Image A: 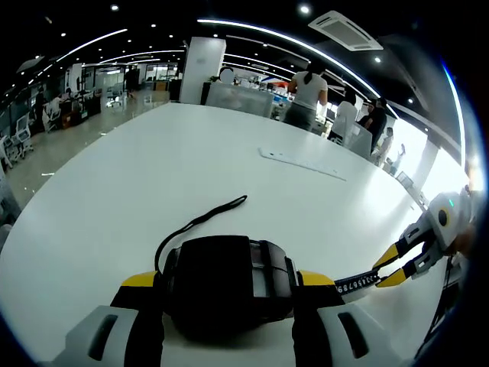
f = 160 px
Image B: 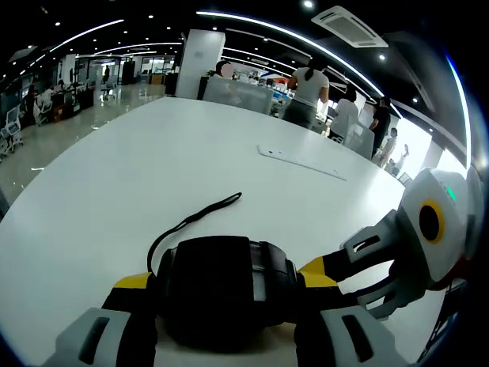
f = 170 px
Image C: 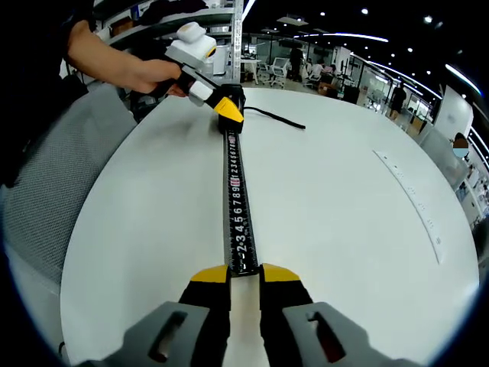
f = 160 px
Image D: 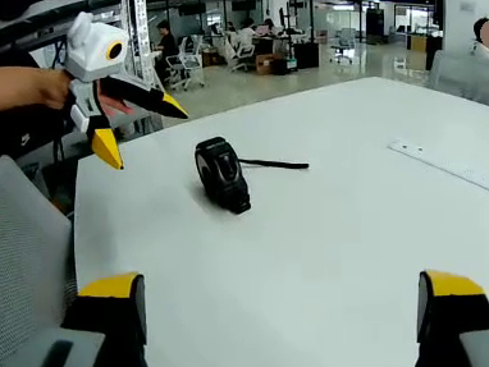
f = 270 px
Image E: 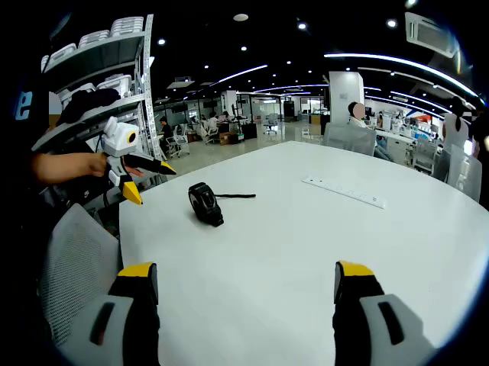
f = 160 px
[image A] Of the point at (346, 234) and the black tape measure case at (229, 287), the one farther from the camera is the point at (346, 234).
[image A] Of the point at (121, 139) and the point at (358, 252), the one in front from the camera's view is the point at (358, 252).
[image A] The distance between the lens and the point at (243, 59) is 456 cm.
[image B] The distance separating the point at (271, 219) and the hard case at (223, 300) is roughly 17 cm.
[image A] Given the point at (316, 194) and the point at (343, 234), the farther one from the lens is the point at (316, 194).
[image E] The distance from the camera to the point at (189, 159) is 374 cm.
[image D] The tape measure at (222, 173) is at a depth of 37 cm.
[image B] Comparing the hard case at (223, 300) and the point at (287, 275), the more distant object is the point at (287, 275).
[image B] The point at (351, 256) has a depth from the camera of 11 cm.
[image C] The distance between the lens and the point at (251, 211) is 18 cm.
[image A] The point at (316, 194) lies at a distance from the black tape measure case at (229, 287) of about 30 cm.
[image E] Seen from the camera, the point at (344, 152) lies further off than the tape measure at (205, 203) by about 47 cm.
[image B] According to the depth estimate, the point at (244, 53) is 455 cm from the camera.
